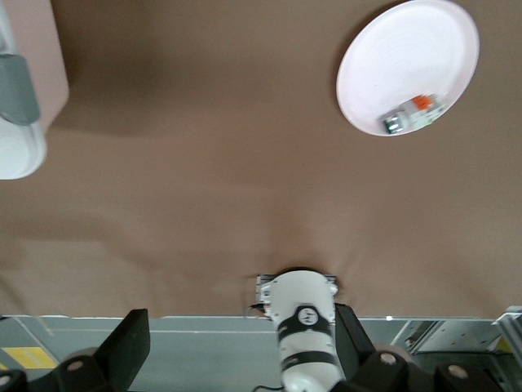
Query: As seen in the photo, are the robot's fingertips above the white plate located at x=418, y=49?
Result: No.
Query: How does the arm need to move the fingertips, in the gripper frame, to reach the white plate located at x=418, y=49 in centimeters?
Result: Right: 22.3 centimetres; up: 22.8 centimetres; forward: 28.4 centimetres.
